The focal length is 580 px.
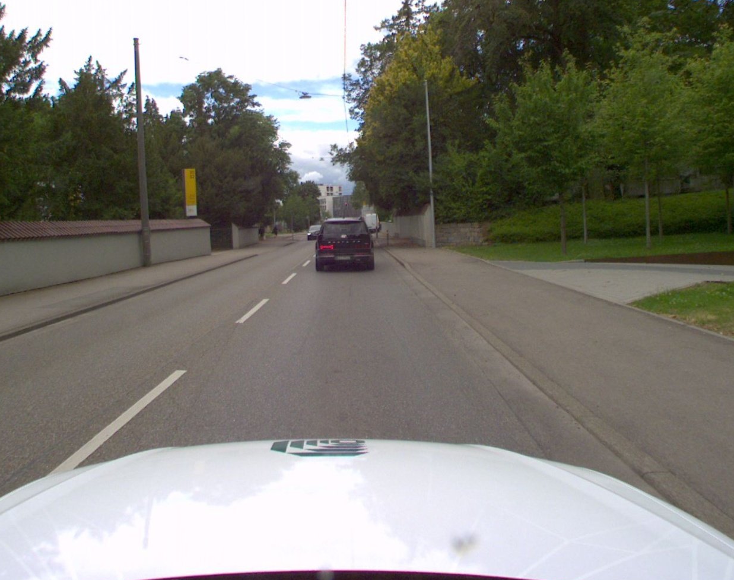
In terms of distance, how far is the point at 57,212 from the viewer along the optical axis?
22341 mm

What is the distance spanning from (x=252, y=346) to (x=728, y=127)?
18659 millimetres

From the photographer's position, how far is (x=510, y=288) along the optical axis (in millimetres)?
12616

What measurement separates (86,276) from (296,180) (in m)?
60.9

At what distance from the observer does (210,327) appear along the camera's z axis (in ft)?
28.4

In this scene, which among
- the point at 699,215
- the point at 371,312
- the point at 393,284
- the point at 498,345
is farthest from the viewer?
the point at 699,215

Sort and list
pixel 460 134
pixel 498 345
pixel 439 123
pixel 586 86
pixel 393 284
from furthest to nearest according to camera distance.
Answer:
pixel 460 134 > pixel 439 123 > pixel 586 86 > pixel 393 284 > pixel 498 345

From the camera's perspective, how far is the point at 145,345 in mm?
7457

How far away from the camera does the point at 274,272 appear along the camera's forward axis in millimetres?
19739

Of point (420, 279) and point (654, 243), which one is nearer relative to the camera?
point (420, 279)

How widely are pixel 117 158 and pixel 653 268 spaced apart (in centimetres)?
2005

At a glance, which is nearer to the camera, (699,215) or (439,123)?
(699,215)

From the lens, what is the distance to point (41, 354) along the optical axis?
24.2 feet

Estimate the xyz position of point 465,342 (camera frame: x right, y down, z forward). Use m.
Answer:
(1.20, 0.63, 7.55)

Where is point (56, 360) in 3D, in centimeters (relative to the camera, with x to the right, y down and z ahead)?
(-383, 85, 685)

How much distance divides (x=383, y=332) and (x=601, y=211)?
22352 millimetres

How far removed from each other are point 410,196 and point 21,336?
80.0 feet

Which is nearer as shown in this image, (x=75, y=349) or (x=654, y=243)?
(x=75, y=349)

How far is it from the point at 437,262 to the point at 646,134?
25.7 ft

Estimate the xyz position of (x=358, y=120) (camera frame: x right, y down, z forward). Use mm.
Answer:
(-626, -10560, 35611)

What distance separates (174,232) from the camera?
2659 cm

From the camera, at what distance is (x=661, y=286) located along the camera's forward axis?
37.4 feet

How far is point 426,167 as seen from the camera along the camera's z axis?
102 ft
